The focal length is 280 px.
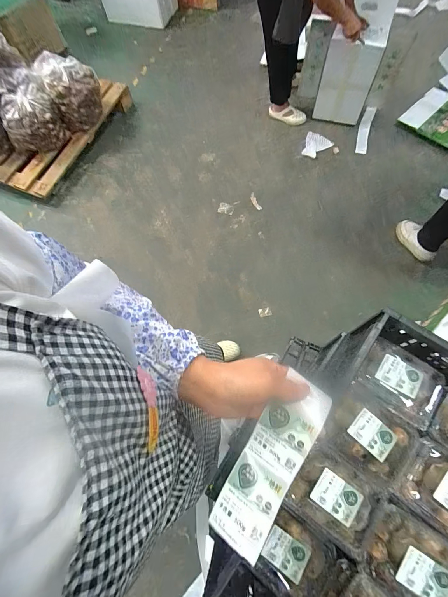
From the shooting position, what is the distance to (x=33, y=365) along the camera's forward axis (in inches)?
6.76

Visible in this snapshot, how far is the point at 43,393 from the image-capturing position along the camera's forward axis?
0.170m

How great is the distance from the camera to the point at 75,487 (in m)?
0.181

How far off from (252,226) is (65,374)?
1572 millimetres

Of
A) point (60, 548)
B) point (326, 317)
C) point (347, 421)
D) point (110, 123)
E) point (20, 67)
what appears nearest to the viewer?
point (60, 548)

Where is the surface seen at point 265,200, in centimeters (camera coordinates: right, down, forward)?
(25.9, -61.1, 174.8)

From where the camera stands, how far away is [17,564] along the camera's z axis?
0.497 feet

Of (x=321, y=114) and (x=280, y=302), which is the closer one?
(x=280, y=302)

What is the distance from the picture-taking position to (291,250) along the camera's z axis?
1.614 meters

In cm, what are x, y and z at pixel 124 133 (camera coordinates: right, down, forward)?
(-79.0, -131.3, 222.6)

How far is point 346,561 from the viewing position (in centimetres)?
56.0

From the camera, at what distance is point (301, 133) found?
6.778 ft

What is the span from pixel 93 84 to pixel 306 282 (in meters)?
1.924

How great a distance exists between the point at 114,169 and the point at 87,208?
0.354 metres

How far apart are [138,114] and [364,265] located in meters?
2.231

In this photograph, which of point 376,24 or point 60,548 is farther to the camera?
point 376,24

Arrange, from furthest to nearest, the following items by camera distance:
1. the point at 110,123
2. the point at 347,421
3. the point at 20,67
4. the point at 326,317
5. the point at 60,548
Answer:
the point at 110,123
the point at 20,67
the point at 326,317
the point at 347,421
the point at 60,548

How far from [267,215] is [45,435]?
1.661 meters

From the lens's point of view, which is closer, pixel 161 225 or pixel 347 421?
pixel 347 421

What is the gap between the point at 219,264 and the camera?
1.515 metres

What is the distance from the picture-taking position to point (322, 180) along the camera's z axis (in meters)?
1.772

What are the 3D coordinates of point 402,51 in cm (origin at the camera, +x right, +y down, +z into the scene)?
(119.5, -165.0, 187.2)

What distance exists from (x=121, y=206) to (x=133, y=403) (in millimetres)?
1874
